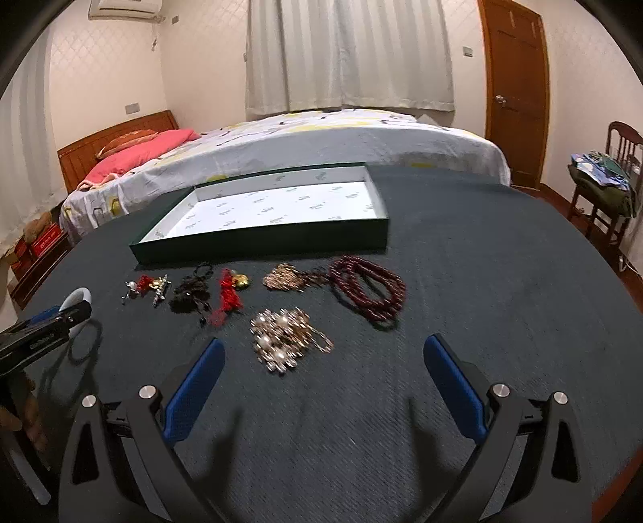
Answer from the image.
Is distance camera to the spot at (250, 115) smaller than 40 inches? No
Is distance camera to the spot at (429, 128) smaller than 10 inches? No
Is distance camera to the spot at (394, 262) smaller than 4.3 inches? No
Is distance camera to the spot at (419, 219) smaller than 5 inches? No
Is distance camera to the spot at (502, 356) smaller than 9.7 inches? Yes
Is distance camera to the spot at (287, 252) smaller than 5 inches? No
